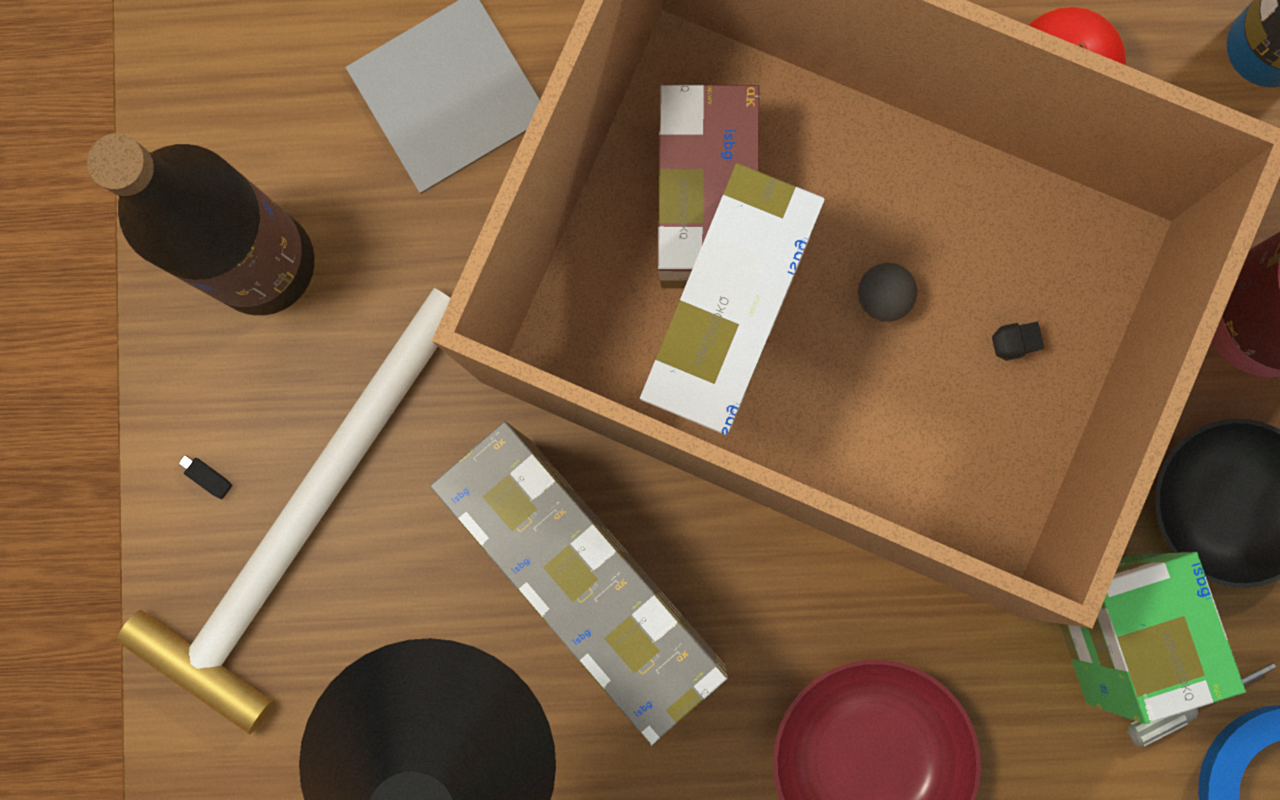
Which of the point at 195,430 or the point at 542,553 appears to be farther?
the point at 195,430

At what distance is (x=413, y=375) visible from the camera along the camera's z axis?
118.6cm

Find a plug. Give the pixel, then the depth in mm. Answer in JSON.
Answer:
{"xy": [1017, 340], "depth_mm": 1170}

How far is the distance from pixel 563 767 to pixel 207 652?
25.1 cm

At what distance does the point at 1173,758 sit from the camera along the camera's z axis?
3.808 ft

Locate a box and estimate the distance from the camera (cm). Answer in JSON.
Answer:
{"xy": [581, 581], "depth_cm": 103.0}

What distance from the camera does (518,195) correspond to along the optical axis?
1.00 meters

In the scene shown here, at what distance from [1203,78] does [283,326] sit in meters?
0.66

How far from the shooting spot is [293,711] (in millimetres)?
1186

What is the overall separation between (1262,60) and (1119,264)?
0.16 metres

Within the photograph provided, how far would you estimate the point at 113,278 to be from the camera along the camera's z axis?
6.473 feet

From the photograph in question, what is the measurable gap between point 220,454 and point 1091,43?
649 millimetres

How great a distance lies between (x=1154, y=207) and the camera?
3.868ft

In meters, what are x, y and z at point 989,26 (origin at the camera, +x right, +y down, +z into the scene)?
(0.199, -0.212, 0.990)

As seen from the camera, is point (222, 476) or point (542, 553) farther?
point (222, 476)

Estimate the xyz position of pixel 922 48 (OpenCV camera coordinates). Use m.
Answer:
(0.174, -0.216, 1.070)

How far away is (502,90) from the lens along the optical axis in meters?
1.22

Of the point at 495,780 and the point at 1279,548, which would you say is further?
the point at 1279,548

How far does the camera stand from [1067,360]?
1.19 m
